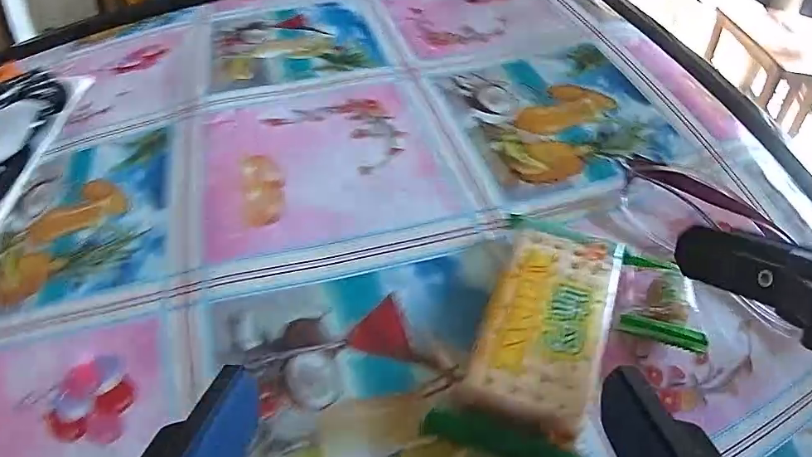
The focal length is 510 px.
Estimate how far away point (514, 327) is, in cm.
18.8
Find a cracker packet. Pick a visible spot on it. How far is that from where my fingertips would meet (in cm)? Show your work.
Where the fingertips would meet: at (430, 365), depth ≈ 13.1 cm
Cracker packet: at (541, 328), depth ≈ 18.9 cm
Forward = object depth - fingertip depth = 18.9 - 13.1 = 5.8 cm
Right of the fingertips ≈ 4.2 cm
Down from the fingertips ≈ 0.2 cm
Total distance = sqrt(forward^2 + right^2 + down^2) = sqrt(5.8^2 + 4.2^2 + 0.2^2) = 7.2 cm
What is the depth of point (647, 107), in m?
0.306
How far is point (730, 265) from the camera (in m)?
0.141
